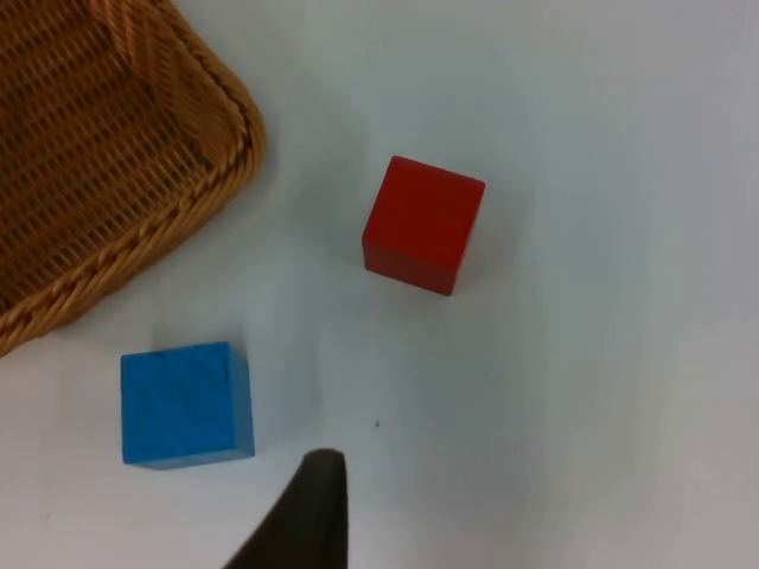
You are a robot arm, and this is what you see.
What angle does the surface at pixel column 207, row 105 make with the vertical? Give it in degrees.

16

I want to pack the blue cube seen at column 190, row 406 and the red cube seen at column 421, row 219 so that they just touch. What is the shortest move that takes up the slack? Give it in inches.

3

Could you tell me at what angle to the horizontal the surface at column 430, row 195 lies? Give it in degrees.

0

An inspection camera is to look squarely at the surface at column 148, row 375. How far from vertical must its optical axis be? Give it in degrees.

1

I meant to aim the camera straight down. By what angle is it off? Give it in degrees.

19

